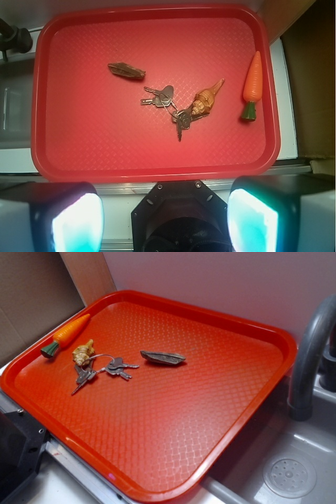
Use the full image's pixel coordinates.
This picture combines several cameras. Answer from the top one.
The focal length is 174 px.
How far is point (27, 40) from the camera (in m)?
0.32
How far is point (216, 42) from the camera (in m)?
0.31
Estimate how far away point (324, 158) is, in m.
0.25
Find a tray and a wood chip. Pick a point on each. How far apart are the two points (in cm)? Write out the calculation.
Tray: pixel (105, 136), depth: about 29.9 cm
Wood chip: pixel (126, 70), depth: about 29.3 cm
Difference in the image plane: about 11.8 cm
Depth difference = 29.9 - 29.3 = 0.6 cm
Distance = sqrt(difference in the image plane^2 + depth difference^2) = sqrt(11.8^2 + 0.6^2) = 11.8 cm
